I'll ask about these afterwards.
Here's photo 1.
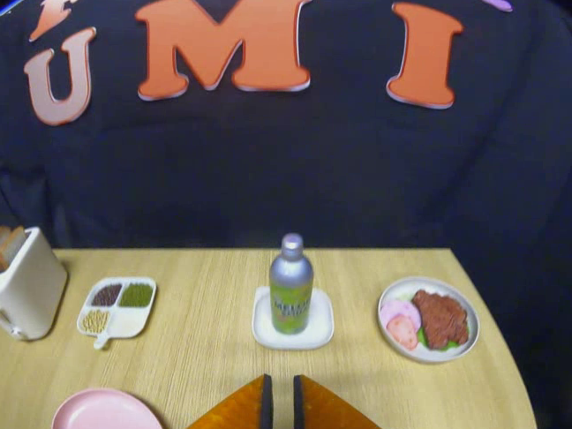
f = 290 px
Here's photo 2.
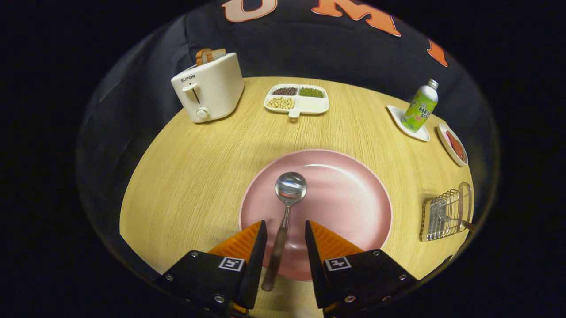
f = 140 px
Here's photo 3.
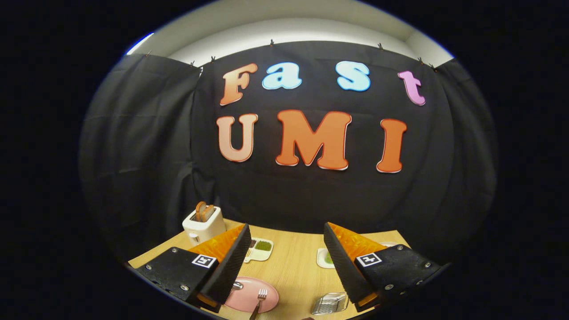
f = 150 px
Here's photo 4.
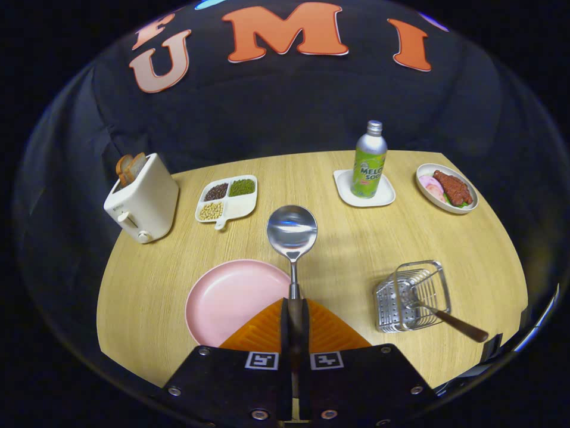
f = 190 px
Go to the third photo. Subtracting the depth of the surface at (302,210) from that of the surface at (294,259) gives -11 inches.
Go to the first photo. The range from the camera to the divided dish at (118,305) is 18 inches.
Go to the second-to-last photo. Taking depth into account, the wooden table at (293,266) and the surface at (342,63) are 42 inches apart.
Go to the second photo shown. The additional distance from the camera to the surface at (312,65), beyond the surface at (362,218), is 11 inches.
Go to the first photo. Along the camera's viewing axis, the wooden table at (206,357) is 15 inches out.
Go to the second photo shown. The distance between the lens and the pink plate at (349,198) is 7 inches.
